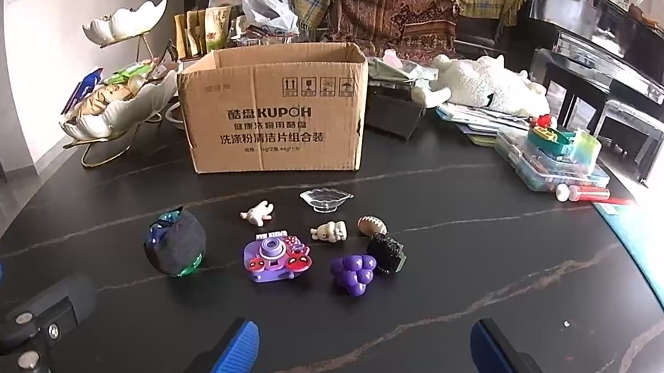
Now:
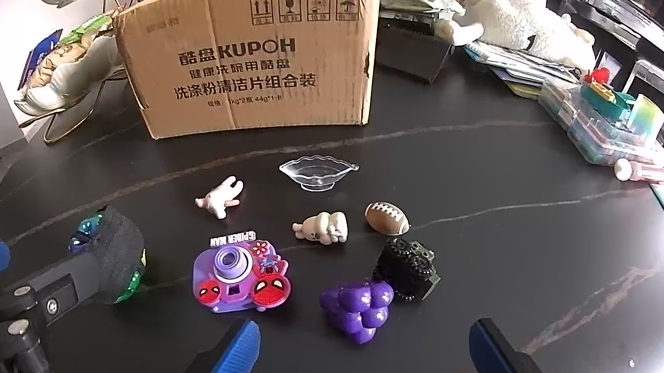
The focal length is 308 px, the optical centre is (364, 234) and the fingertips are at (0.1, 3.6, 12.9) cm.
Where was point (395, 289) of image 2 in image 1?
[377, 265]
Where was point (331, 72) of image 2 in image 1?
[334, 132]
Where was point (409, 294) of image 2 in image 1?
[386, 269]
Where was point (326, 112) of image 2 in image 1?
[330, 160]
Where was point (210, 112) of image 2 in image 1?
[245, 155]
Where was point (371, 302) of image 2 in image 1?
[362, 265]
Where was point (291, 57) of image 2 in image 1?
[307, 120]
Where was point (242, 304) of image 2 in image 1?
[278, 274]
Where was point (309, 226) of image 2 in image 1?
[321, 230]
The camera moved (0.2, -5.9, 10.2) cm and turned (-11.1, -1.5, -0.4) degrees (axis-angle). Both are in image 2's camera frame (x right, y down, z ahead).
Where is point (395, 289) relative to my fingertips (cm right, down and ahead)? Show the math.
Same point in image 1: (377, 265)
Lens distortion: small
Corrected for the turn = (377, 265) rotated by (11.1, 1.5, 0.4) degrees = (385, 205)
Shift in y = 205 - 289 = -84 px
Pixels from centre = 205 - 234 = -29 px
Depth = (focal length * move down - pixels from centre * move ahead) / shift = (308 * (-5.9) - (-29) * 10.2) / (-84) = (-1817.2 - (-295.8)) / (-84) = -1521.4 / (-84) = 18.1 cm
Right of the camera = (x - centre x) * depth / focal length = (395 - 364) * 18.1 / 308 = 1.8 cm
Down from the camera = (y - centre y) * depth / focal length = (289 - 234) * 18.1 / 308 = 3.2 cm
Offset = (right, down, depth) - fingertips = (1.8, 3.2, 18.1) - (0.1, 3.6, 12.9) = (1.7, -0.4, 5.2) cm
Would the fingertips close on that exact spot? no
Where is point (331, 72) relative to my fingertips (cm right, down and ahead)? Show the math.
Same point in image 1: (334, 132)
Lens distortion: too large to triangulate
Estimated depth ~ 23.3 cm
Right of the camera ~ -2.8 cm
Down from the camera ~ -13.6 cm
Offset = (right, down, depth) - fingertips = (-2.8, -13.6, 23.3) - (0.1, 3.6, 12.9) = (-2.9, -17.2, 10.4) cm
Would the fingertips close on that exact spot? no
